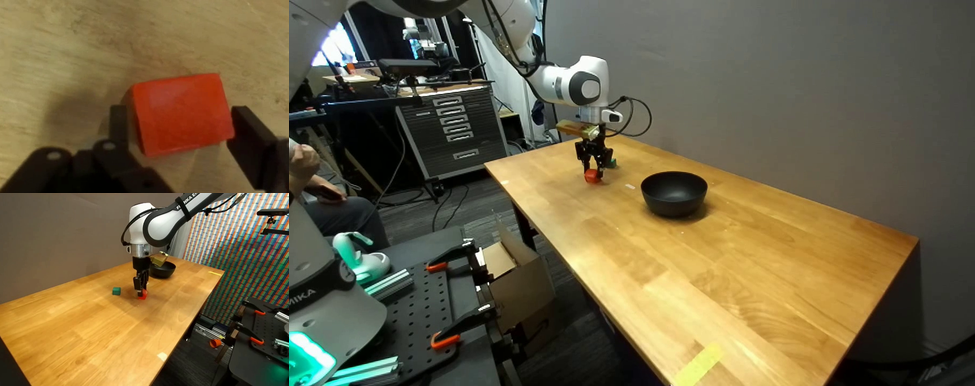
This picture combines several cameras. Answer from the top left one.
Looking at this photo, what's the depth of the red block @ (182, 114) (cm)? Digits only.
15.3
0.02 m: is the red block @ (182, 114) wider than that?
yes
